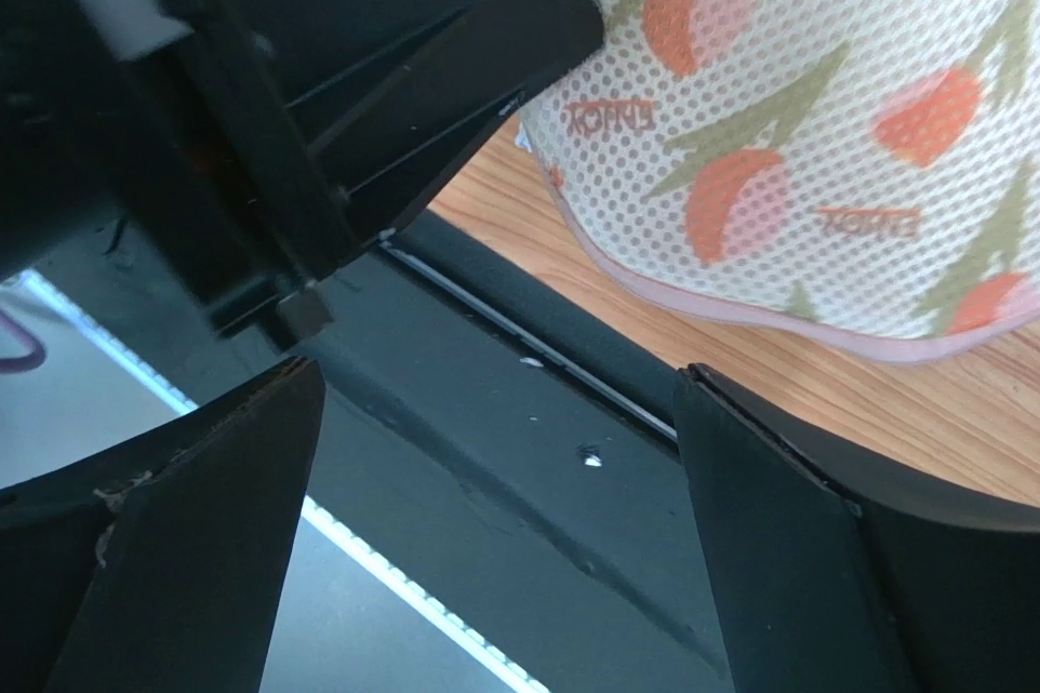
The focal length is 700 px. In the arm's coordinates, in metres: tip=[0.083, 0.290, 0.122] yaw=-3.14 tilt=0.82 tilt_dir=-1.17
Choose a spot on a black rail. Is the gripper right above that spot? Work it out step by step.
Black rail: at (514, 401)
Going straight down, the gripper lands at: (618, 306)
Gap right in the image ~ -0.040 m
Gap up in the image ~ -0.039 m
Image right, in the arm's axes = (cos(yaw), sin(yaw)) = (cos(-3.14), sin(-3.14)) = (-1.000, -0.002)
Image up, in the arm's axes = (-sin(yaw), cos(yaw)) = (0.002, -1.000)
Move = gap right * image right + gap up * image up = -0.040 * (-1.000, -0.002) + (-0.039) * (0.002, -1.000) = (0.040, 0.039) m
New position = tip + move = (0.083, 0.290) + (0.040, 0.039) = (0.123, 0.329) m
Length of the move = sqrt(0.040**2 + 0.039**2) = 0.056 m
Lined up (within 0.02 m)? 0.056 >= 0.02, so no
